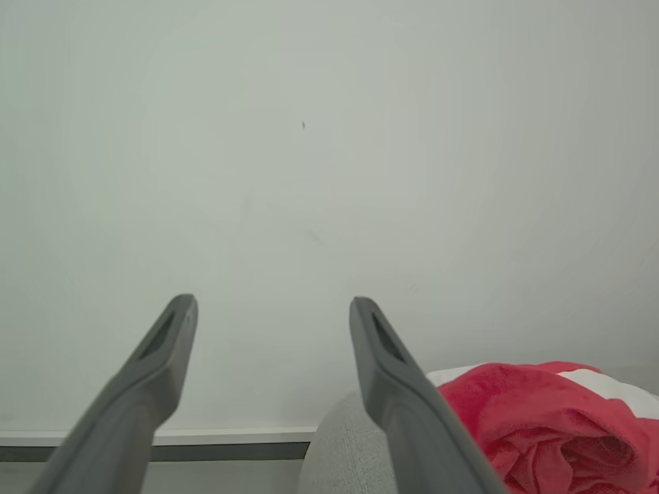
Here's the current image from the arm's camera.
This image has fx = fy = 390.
From the viewpoint of this photo, point (74, 462) is 5.5 cm away.
The straight-line distance between point (425, 280) and point (145, 21) is 53.2 cm.
Measured in 3D, the distance from point (303, 327) to point (114, 323) is 30.6 cm.
As far as I can tell, point (56, 124) is 49.5 cm from the camera.
Measured point to point, point (74, 462) and point (286, 274) are 54.9 cm apart.
The camera is separated from point (114, 323) by 58.2 cm.
Looking through the camera, point (145, 21) is about 48.4 cm away.
Looking through the camera, point (286, 274) is about 60.4 cm away.
